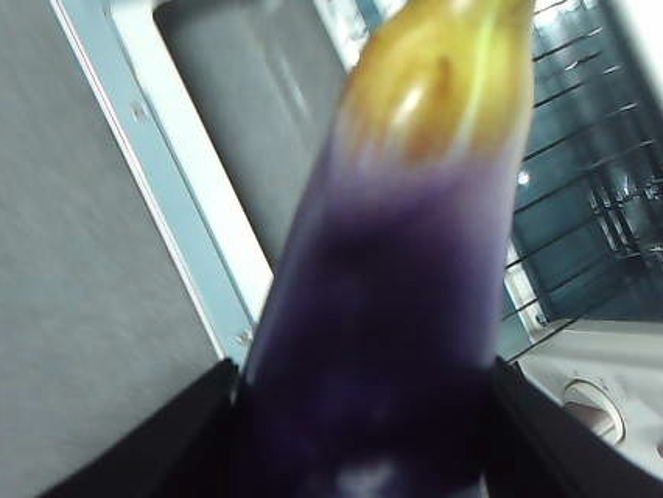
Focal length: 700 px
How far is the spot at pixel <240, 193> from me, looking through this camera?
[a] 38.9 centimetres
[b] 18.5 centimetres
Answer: [a] 38.9 centimetres
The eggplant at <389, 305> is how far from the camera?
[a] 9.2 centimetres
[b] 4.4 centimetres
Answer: [a] 9.2 centimetres
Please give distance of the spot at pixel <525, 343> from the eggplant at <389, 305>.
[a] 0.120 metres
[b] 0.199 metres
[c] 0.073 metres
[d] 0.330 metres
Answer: [d] 0.330 metres
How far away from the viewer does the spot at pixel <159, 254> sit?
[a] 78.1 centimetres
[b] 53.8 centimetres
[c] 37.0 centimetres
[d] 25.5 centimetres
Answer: [c] 37.0 centimetres
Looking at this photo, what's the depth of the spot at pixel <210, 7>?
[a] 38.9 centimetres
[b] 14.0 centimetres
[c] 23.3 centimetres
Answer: [a] 38.9 centimetres
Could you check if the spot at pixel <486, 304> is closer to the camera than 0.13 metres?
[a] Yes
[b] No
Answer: [a] Yes
